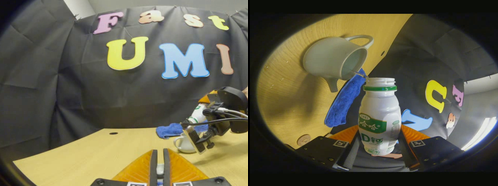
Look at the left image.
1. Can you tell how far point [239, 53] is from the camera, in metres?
0.634 m.
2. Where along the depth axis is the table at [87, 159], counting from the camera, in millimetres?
366 mm.
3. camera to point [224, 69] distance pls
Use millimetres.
679 mm.
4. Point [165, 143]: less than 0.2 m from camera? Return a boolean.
False
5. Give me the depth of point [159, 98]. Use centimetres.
78.8 cm.
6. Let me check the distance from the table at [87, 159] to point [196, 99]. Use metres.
0.776 m.
